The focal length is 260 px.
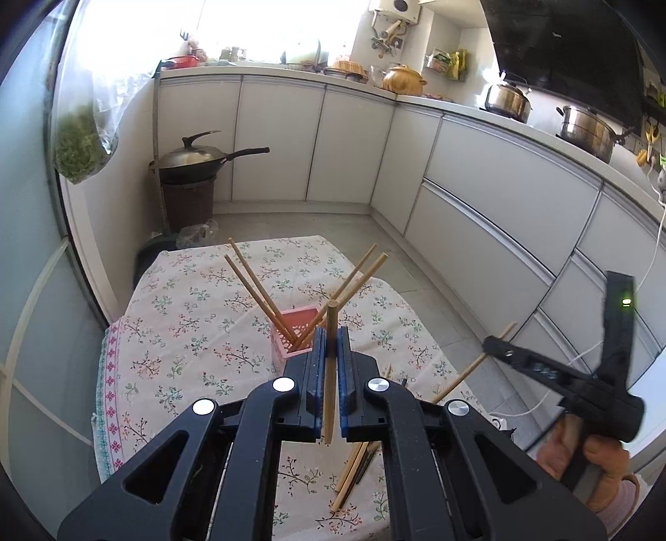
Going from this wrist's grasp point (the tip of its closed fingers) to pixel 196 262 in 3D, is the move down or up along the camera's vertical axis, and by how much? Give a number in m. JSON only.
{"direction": "up", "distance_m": 0.055}

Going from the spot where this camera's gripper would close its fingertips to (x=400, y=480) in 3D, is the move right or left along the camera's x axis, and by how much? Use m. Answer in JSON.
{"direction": "right", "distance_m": 0.016}

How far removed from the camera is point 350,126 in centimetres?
118.0

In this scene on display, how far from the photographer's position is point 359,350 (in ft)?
1.440

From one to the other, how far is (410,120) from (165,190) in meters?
1.176

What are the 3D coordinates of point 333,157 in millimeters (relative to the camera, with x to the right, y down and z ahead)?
(2, -608, 1266)

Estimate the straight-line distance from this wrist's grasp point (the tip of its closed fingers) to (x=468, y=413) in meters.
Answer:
0.080

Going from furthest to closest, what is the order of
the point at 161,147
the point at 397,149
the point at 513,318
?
the point at 397,149 → the point at 161,147 → the point at 513,318

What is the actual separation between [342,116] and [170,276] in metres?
1.107

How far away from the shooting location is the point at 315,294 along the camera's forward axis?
0.526 m

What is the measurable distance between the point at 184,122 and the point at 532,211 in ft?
4.637

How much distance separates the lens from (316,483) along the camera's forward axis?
244 millimetres

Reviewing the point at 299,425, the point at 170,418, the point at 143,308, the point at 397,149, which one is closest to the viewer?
the point at 299,425

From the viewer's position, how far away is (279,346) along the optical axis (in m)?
0.302

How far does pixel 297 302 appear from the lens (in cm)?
50.2

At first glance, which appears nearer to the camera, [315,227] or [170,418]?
[170,418]

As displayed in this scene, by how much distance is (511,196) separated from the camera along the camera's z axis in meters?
0.663

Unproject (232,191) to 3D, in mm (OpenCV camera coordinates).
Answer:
(-514, -412, 1205)

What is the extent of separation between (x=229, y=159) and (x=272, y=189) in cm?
42.4

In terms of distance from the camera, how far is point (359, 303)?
0.543 m

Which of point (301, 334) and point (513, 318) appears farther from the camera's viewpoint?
point (513, 318)

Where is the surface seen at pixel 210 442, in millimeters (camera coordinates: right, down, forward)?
(-35, 48, 55)

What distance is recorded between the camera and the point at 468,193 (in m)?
0.841

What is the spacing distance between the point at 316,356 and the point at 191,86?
1.265 meters

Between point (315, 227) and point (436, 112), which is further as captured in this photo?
point (315, 227)

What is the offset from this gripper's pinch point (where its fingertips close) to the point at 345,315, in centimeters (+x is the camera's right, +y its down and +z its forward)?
(2.6, 5.1, 37.4)

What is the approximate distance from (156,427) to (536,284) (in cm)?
95.9
